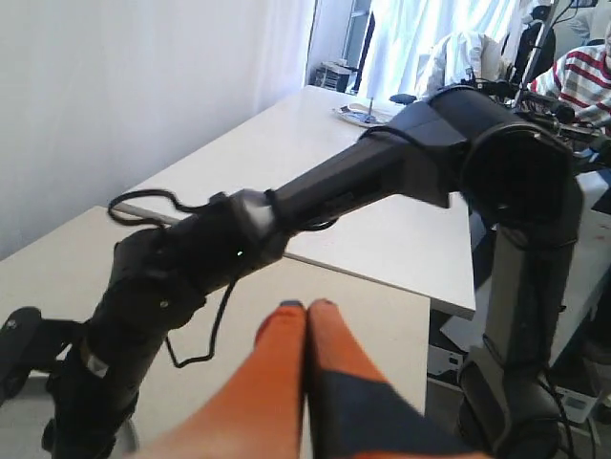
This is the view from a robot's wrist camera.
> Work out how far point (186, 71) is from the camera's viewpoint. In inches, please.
46.3 inches
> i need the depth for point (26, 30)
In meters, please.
0.719 meters
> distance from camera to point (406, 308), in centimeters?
79.0 centimeters
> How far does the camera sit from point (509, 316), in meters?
0.409 meters
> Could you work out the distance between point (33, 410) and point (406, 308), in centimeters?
54.3 centimeters
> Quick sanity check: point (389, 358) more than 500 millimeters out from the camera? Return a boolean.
true
